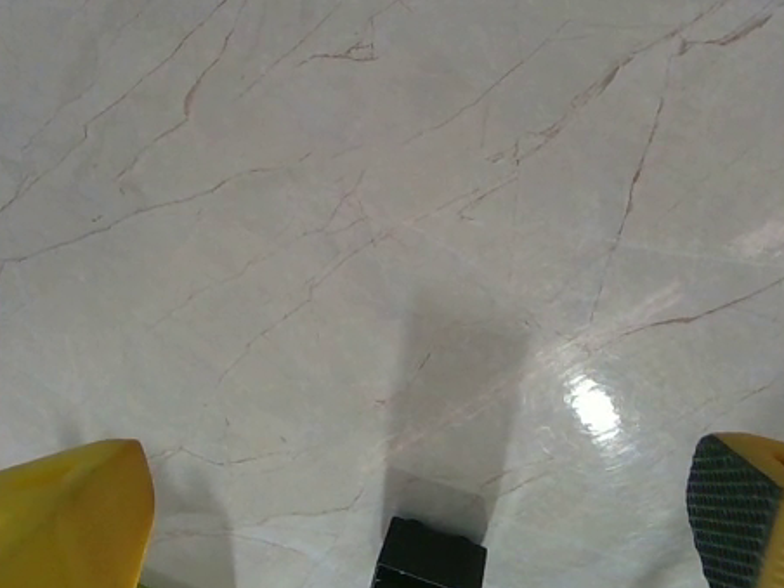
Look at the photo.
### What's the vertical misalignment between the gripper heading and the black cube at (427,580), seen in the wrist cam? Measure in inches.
Down 4.4 inches.

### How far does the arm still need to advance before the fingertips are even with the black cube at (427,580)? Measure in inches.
Approximately 2.5 inches.

